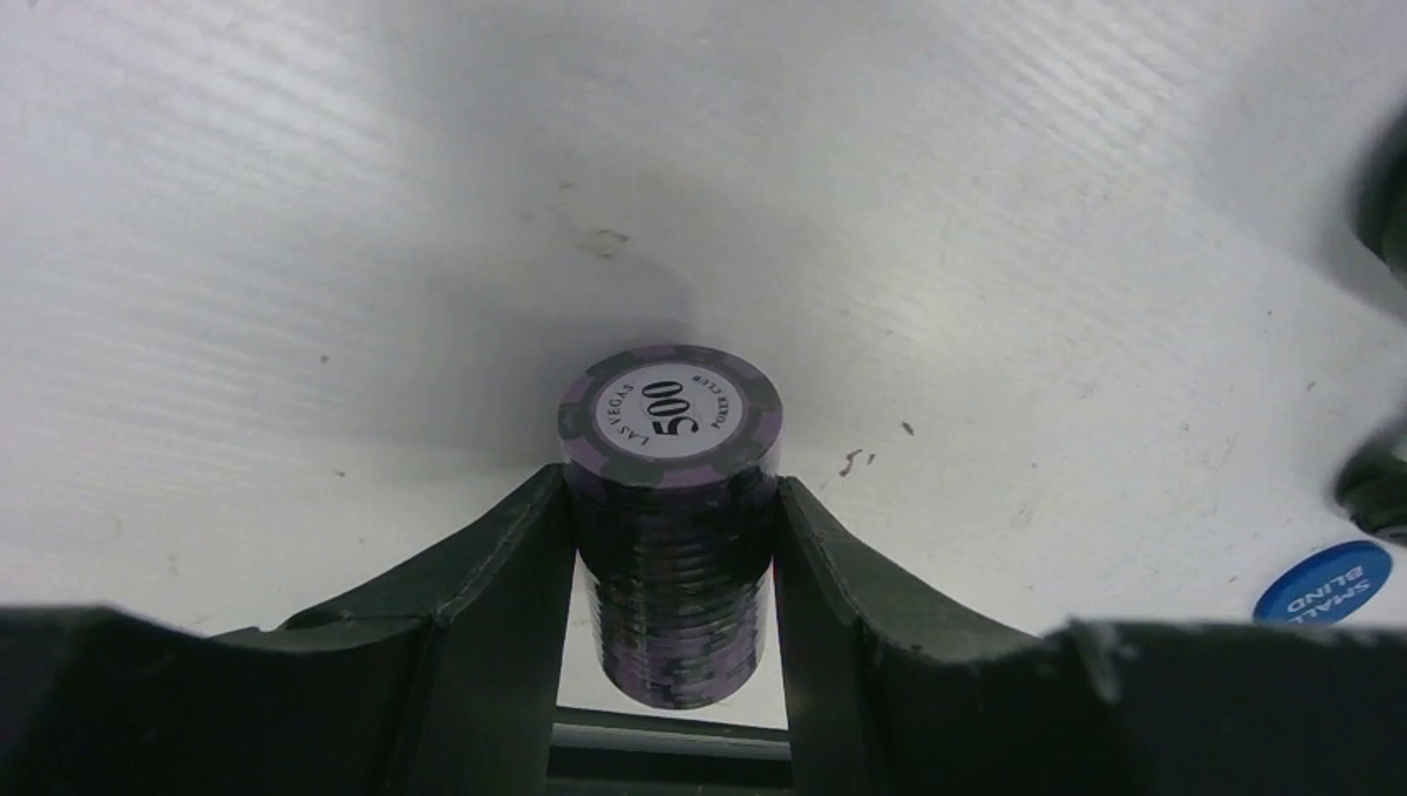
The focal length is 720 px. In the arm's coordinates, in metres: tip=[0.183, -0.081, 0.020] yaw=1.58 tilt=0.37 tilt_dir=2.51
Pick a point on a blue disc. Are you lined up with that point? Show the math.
Blue disc: at (1326, 587)
Spot straight below the gripper: (674, 488)
Offset right in the image ≈ 0.236 m
Offset up in the image ≈ -0.098 m
Image right, in the arm's axes = (cos(yaw), sin(yaw)) = (cos(1.58), sin(1.58)) = (-0.009, 1.000)
Image up, in the arm's axes = (-sin(yaw), cos(yaw)) = (-1.000, -0.009)
Move = offset right × image right + offset up × image up = 0.236 × (-0.009, 1.000) + (-0.098) × (-1.000, -0.009) = (0.096, 0.237) m
Target = tip + move = (0.183, -0.081) + (0.096, 0.237) = (0.279, 0.156) m
Length of the move = √(0.096² + 0.237²) = 0.256 m
Lined up (within 0.02 m)? 0.256 ≥ 0.02, so no
